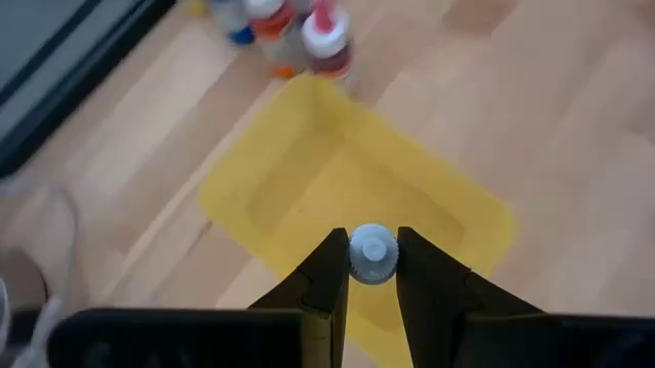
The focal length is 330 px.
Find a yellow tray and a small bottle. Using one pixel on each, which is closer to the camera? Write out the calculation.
Yellow tray: pixel (321, 172), depth ~ 29.4 cm
Small bottle: pixel (325, 37), depth ~ 21.7 cm
Comparison: 21.7 < 29.4
Closer to the camera: small bottle
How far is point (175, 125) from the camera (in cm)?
31.8
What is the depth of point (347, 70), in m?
0.249
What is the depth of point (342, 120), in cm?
30.5
